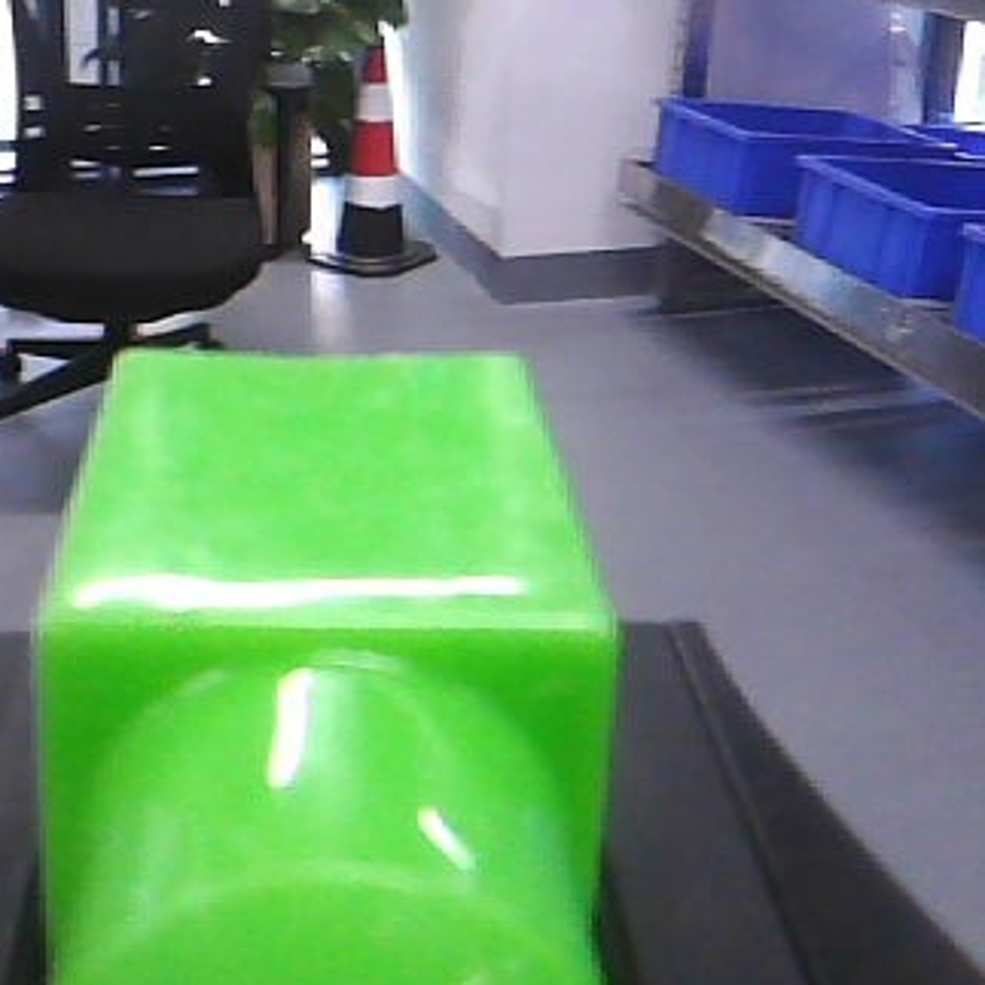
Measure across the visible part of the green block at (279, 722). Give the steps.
Actual size: about 3.3 cm
Edge pixels: (38, 722), (611, 722)
Size in pixels = 611 - 38 = 573 px
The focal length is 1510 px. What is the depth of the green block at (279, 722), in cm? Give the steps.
Depth = focal length * actual size / size in pixels = 1510 * 3.3 / 573 = 8.7 cm
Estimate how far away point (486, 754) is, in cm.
8.3
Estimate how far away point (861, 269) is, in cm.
231.3
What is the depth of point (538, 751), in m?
0.085
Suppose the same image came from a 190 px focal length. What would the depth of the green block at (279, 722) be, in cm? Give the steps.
Depth = focal length * actual size / size in pixels = 190 * 3.3 / 573 = 1.1 cm
